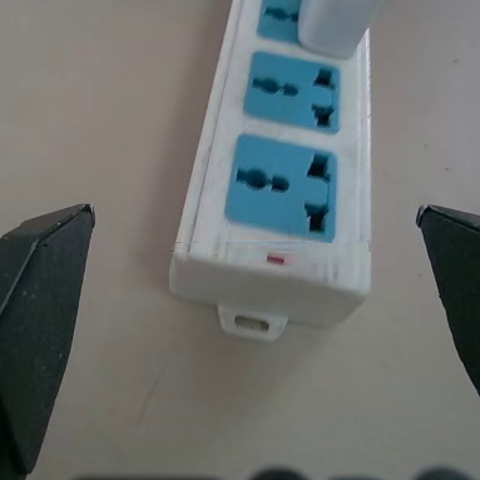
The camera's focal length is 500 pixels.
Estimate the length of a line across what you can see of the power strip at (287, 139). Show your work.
True size: about 5.3 cm
Endpoints: (204, 120), (369, 159)
Apparent size = sqrt((369 - 204)^2 + (159 - 120)^2) = 170 px
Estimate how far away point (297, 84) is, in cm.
16.9
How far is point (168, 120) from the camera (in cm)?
20.3
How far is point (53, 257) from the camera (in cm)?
8.1
